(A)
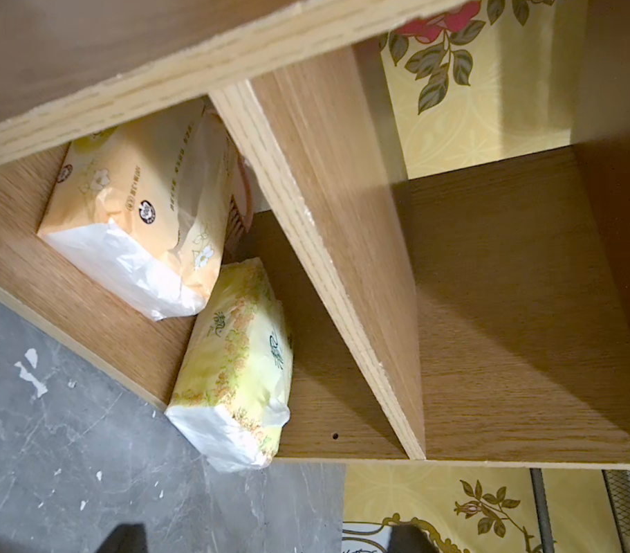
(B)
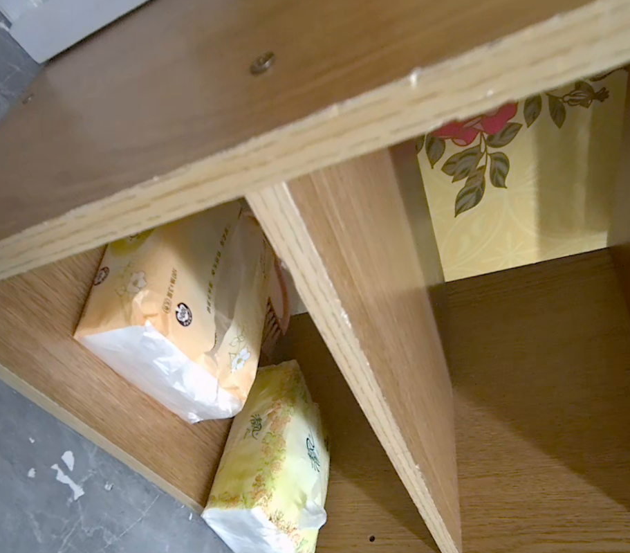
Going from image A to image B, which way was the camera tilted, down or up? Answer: Up
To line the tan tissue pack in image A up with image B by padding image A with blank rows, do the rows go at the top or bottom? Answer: Top
